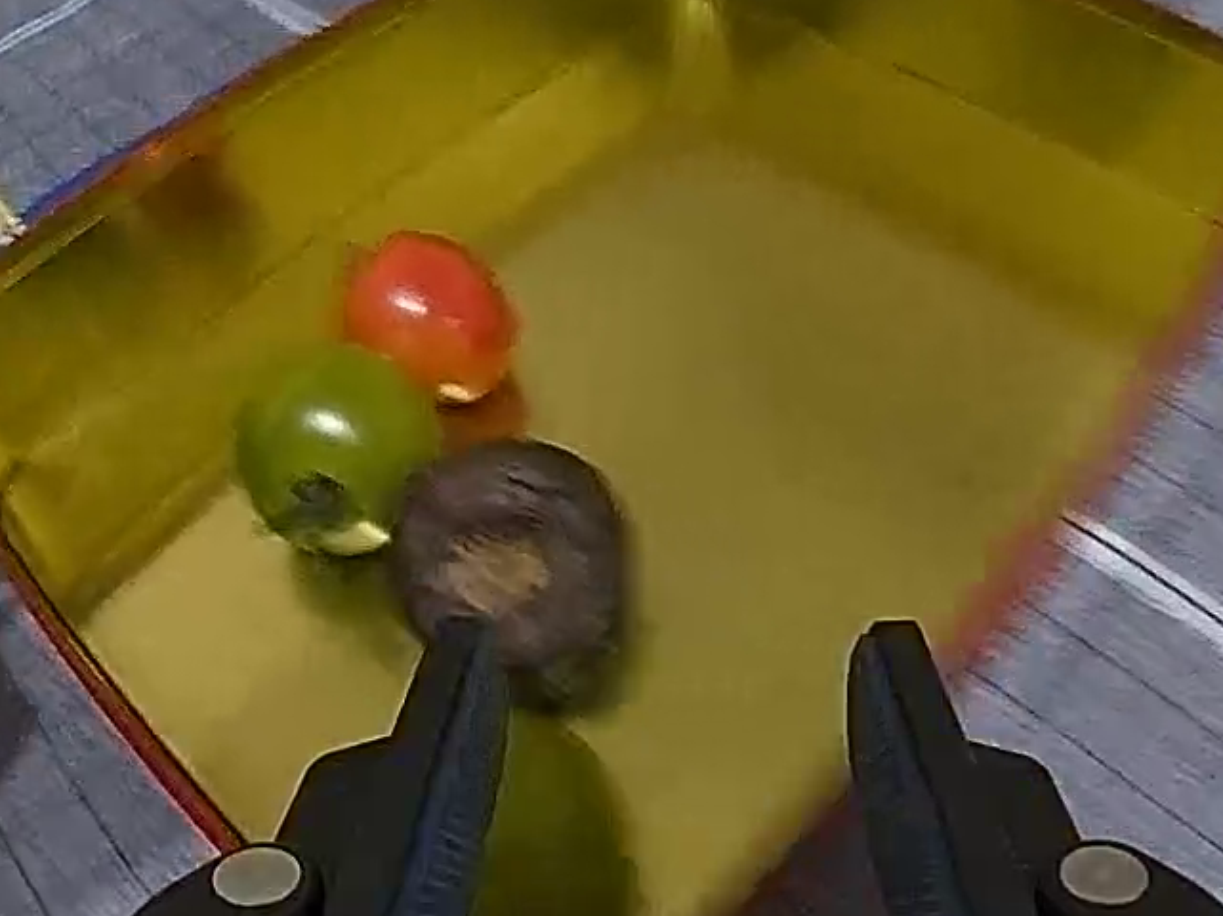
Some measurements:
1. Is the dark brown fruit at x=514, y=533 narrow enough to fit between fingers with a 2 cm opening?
No.
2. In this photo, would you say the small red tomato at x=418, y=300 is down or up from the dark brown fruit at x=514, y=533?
Up.
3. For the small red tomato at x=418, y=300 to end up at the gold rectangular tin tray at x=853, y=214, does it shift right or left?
Right.
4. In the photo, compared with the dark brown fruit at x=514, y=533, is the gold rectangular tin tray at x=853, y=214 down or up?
Up.
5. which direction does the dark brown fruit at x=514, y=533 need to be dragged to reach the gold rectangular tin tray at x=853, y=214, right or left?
Right.
